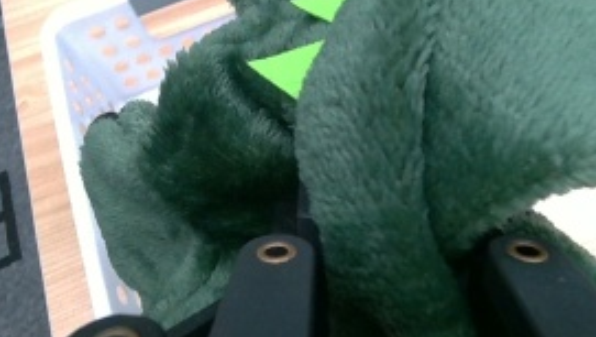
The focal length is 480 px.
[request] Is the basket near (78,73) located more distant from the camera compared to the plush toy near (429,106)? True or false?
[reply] True.
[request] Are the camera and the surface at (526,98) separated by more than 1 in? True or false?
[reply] True.
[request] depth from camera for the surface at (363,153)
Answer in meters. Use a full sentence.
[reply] In this image, the depth of the surface at (363,153) is roughly 0.074 m.
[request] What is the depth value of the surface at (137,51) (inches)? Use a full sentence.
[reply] From the lens, the surface at (137,51) is about 11.2 in away.
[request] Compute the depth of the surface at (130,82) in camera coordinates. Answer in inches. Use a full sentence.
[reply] The surface at (130,82) sits 11.9 in from the camera.
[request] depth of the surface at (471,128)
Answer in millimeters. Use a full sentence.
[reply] The surface at (471,128) has a depth from the camera of 72 mm.
